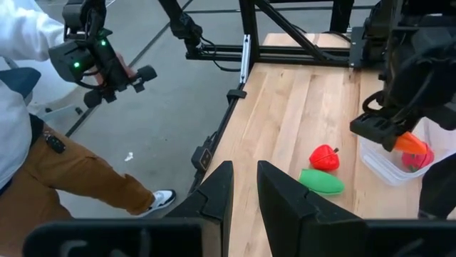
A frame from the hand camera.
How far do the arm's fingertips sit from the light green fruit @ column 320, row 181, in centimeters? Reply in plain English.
The separation between the fingertips and the light green fruit @ column 320, row 181 measures 41.1 centimeters.
